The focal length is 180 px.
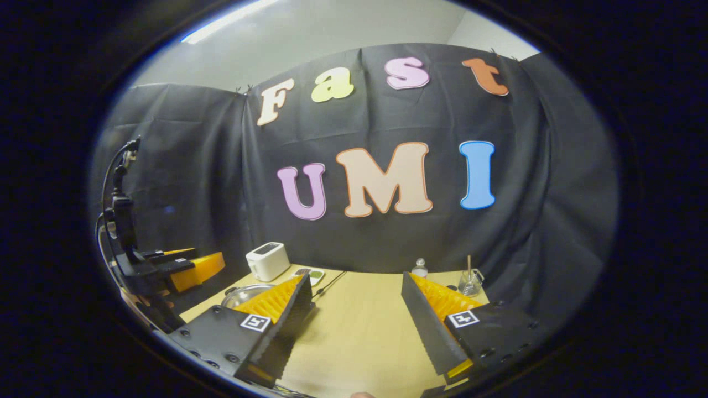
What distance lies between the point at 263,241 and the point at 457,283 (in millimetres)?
1080

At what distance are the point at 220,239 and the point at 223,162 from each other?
19.83 inches

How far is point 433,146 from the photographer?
0.605 m

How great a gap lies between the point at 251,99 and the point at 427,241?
1409 mm

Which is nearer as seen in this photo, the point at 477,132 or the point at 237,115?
the point at 477,132

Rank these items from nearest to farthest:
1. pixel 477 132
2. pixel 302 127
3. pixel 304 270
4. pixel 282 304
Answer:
pixel 282 304 < pixel 477 132 < pixel 302 127 < pixel 304 270

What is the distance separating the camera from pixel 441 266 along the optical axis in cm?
69.6

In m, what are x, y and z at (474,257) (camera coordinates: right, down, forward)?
(0.543, 0.278, 0.637)

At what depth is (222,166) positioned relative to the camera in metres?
0.811

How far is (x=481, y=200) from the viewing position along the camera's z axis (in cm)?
58.5

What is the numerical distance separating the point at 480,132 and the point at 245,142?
124.5 cm

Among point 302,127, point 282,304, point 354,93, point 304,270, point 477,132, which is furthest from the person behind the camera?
point 304,270

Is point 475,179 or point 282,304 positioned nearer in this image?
point 282,304

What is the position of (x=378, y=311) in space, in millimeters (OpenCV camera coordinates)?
(84, 433, 519)

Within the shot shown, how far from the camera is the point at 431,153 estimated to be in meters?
0.615

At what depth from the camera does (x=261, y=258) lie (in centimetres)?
72.6

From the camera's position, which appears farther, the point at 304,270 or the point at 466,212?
the point at 304,270

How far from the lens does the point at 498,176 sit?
540 mm

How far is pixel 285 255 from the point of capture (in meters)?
0.890

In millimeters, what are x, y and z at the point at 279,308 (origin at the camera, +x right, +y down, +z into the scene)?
(-49, 77, 89)

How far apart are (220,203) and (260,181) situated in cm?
29.0

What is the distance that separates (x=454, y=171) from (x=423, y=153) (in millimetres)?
144

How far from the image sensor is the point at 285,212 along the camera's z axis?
0.876 meters
